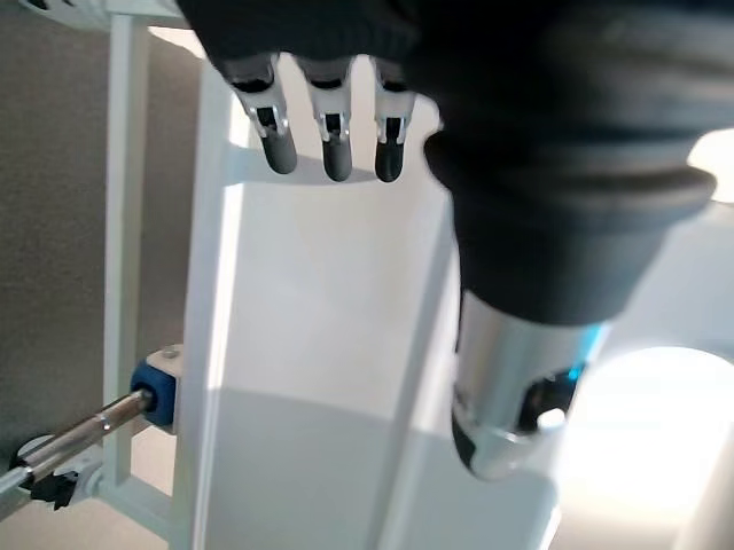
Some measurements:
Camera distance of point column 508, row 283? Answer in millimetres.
63 mm
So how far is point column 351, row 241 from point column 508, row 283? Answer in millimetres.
119 mm
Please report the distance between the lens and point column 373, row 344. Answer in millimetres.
174 mm
